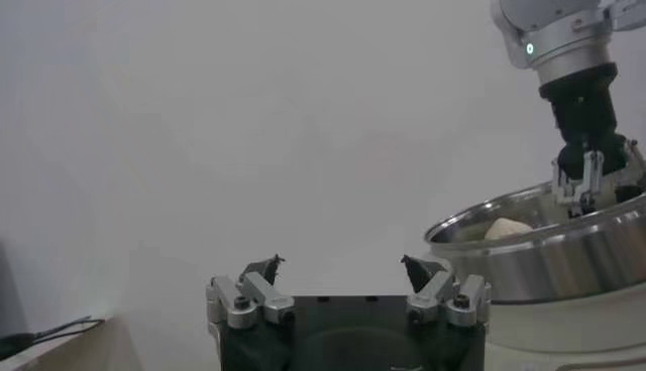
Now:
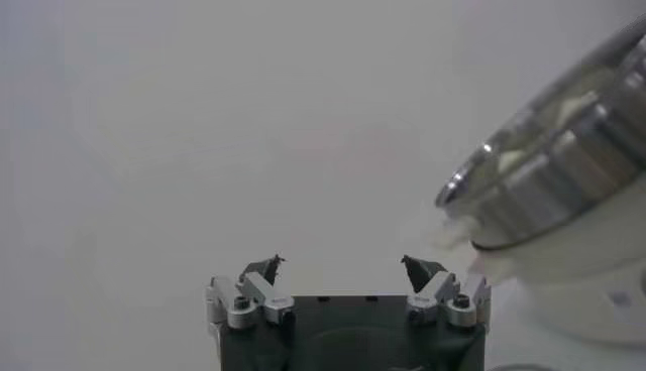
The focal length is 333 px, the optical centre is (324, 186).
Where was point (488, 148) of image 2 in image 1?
[489, 206]
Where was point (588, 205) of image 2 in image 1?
[547, 297]
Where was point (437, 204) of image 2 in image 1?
[426, 236]
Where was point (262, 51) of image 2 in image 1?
[329, 31]
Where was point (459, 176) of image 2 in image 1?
[455, 220]
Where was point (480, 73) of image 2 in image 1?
[515, 133]
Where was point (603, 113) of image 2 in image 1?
[593, 230]
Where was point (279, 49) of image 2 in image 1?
[344, 36]
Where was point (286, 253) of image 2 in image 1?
[277, 221]
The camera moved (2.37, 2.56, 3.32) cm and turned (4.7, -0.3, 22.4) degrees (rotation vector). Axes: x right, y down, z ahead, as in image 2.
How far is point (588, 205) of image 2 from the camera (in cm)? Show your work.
In image 1: (547, 297)
Lens distortion: small
Corrected for the turn = (547, 297) rotated by (-4.7, 0.3, -22.4) degrees = (585, 231)
Parallax in y = 231 - 205 = 26 px
Pixels from centre = 231 - 186 = 45 px
Depth = (focal length * move down - pixels from centre * move ahead) / parallax = (333 * 2.56 - 45 * 3.32) / 26 = (852.48 - 149.4) / 26 = 703.08 / 26 = 27.0 cm
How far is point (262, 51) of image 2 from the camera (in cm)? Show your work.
In image 1: (329, 31)
Lens distortion: small
Corrected for the turn = (329, 31) rotated by (-4.7, 0.3, -22.4) degrees = (278, 72)
Parallax in y = 72 - 51 = 21 px
Pixels from centre = 72 - 186 = -114 px
Depth = (focal length * move down - pixels from centre * move ahead) / parallax = (333 * 2.56 - (-114) * 3.32) / 21 = (852.48 - (-378.48)) / 21 = 1230.96 / 21 = 58.6 cm
